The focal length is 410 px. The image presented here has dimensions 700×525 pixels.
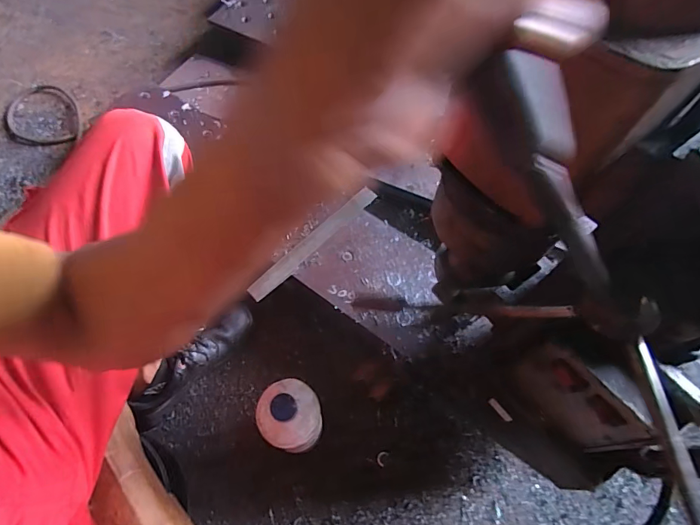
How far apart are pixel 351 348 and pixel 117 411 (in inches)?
16.84

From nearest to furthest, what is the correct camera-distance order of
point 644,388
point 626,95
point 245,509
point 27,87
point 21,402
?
point 626,95
point 21,402
point 644,388
point 245,509
point 27,87

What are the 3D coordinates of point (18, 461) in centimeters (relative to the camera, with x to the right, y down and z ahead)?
(-33.3, 20.1, 37.6)

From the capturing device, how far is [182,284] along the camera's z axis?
191 mm

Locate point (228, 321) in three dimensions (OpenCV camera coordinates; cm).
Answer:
(-23.9, 11.5, 77.1)

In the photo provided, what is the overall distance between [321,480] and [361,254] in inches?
16.07

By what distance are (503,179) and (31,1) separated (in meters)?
1.750

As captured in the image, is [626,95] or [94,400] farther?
[94,400]

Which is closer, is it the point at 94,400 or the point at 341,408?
the point at 94,400

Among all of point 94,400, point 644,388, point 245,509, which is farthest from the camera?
point 245,509

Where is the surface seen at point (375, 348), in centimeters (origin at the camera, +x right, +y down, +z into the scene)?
(4.5, 16.6, 79.7)

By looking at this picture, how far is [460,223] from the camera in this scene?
0.432m

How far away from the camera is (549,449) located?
0.692 m

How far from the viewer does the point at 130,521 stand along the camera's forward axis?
17.99 inches

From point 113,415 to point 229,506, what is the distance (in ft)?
1.011

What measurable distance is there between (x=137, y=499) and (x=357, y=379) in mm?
414

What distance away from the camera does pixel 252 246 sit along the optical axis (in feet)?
0.528

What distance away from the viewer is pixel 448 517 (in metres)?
0.700

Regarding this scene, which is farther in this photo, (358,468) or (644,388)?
(358,468)

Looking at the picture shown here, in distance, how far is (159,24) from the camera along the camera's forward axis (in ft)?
4.121

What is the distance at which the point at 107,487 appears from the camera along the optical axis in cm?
47.5

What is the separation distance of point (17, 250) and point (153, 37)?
50.93 inches

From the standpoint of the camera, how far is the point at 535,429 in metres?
0.665
